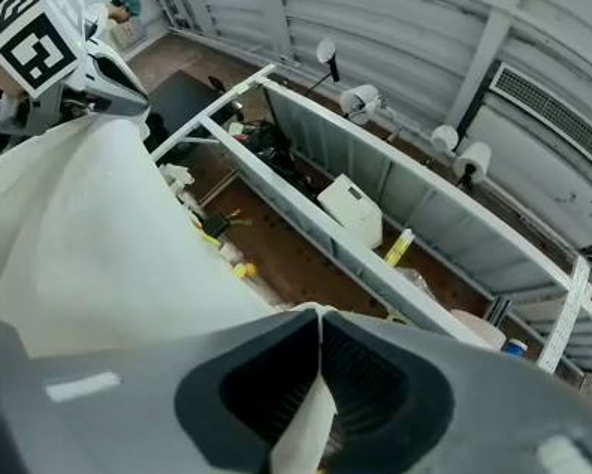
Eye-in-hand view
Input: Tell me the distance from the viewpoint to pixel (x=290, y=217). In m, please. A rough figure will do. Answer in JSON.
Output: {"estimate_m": 1.46}
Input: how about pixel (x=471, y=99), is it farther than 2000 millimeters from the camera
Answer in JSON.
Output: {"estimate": false}
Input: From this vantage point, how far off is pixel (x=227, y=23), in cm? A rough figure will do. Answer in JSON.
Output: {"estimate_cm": 240}
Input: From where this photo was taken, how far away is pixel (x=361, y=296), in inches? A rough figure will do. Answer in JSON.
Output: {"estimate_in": 52}
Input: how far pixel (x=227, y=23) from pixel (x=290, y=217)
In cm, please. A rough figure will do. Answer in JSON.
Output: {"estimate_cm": 326}
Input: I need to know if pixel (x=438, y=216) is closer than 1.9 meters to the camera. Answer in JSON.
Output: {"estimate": true}
